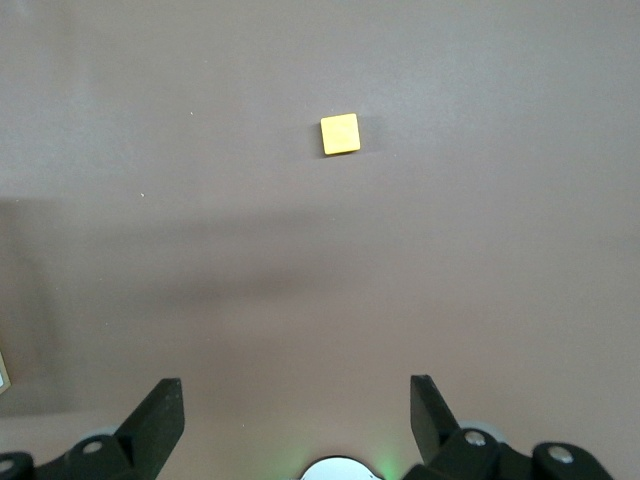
(1) Camera distance of the block @ (340, 133)?
Solution: 0.547 m
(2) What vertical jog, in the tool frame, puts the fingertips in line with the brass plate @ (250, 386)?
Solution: This image doesn't seem to have a brass plate in it.
